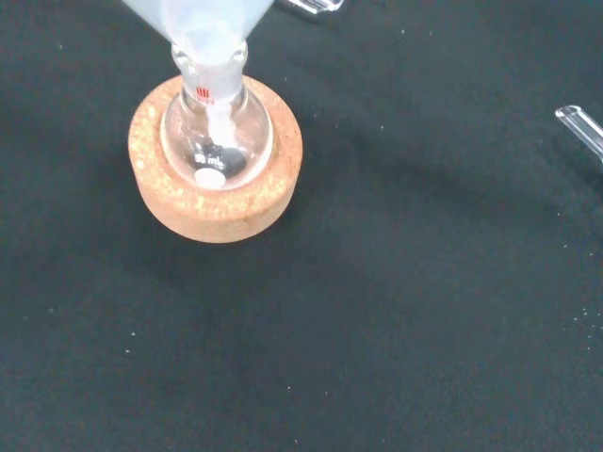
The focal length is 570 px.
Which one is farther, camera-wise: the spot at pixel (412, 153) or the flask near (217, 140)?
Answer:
The spot at pixel (412, 153).
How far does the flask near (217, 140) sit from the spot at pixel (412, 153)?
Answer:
11.8 centimetres.
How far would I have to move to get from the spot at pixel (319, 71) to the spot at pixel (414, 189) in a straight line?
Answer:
8.6 centimetres.
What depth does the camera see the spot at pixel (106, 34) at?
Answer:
31.1 centimetres.
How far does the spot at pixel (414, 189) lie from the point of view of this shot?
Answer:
30.5 centimetres.
